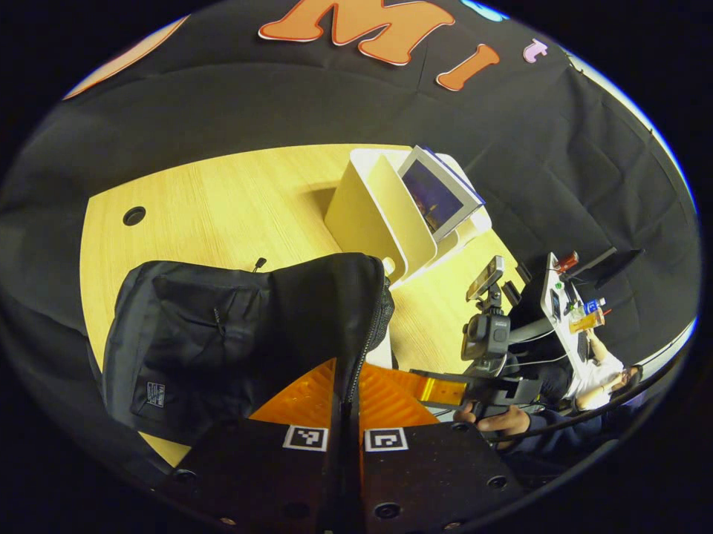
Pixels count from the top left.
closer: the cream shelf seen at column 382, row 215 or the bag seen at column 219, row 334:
bag
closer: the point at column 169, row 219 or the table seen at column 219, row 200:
point at column 169, row 219
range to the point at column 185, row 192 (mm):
400
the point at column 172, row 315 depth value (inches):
10
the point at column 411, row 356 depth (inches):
17
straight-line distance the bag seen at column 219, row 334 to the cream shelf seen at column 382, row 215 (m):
0.30
